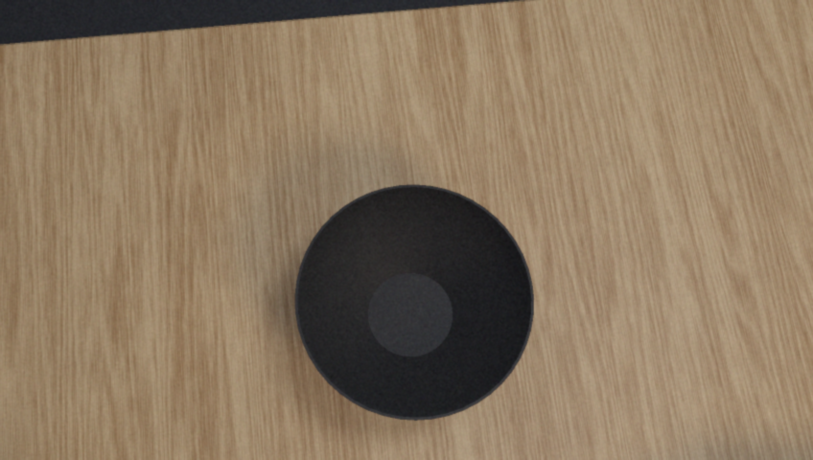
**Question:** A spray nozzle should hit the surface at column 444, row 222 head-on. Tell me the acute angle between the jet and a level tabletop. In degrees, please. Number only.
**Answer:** 38

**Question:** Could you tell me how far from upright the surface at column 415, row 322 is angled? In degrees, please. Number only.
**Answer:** 90

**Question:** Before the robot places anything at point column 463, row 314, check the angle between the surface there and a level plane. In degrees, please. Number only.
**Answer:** 40

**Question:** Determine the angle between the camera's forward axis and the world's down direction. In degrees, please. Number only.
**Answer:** 16

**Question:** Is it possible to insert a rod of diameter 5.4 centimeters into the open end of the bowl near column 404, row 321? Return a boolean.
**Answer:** true

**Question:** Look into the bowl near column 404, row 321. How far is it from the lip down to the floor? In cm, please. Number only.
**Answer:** 4.1

